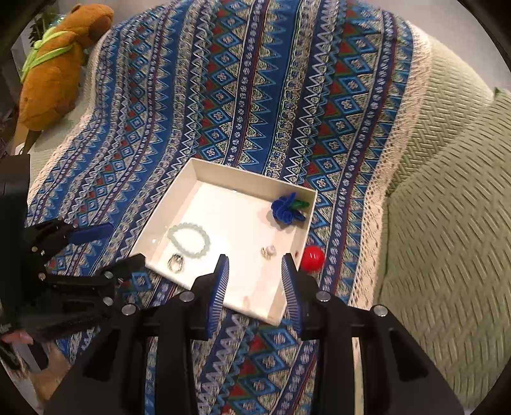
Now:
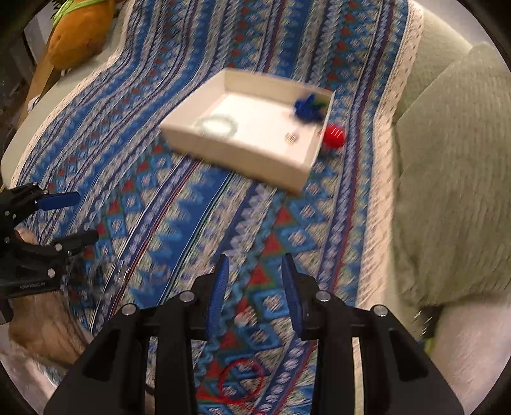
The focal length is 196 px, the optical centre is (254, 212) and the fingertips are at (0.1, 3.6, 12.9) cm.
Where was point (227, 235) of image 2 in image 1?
[209, 361]
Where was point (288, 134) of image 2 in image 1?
[264, 248]
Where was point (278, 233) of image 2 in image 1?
[252, 358]
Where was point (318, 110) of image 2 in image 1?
[299, 211]
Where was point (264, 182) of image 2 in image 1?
[238, 313]
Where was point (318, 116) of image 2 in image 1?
[299, 218]
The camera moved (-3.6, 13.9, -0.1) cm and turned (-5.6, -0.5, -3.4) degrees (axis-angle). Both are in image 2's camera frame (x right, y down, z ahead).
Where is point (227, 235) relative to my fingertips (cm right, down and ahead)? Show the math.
In image 1: (209, 361)
Lens distortion: too large to triangulate
Depth: about 20.7 cm
Right of the camera = (x - centre x) * depth / focal length = (227 - 254) * 20.7 / 196 = -2.9 cm
Down from the camera = (y - centre y) * depth / focal length = (235 - 212) * 20.7 / 196 = 2.4 cm
Offset = (right, down, depth) - fingertips = (-2.9, 2.4, 20.7) - (0.1, 3.6, 12.9) = (-3.0, -1.2, 7.8) cm
Between the fingers? no
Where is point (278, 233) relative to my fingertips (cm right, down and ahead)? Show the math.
In image 1: (252, 358)
Lens distortion: too large to triangulate
Depth: about 20.9 cm
Right of the camera = (x - centre x) * depth / focal length = (278 - 254) * 20.9 / 196 = 2.6 cm
Down from the camera = (y - centre y) * depth / focal length = (233 - 212) * 20.9 / 196 = 2.2 cm
Offset = (right, down, depth) - fingertips = (2.6, 2.2, 20.9) - (0.1, 3.6, 12.9) = (2.5, -1.4, 8.0) cm
Between the fingers? no
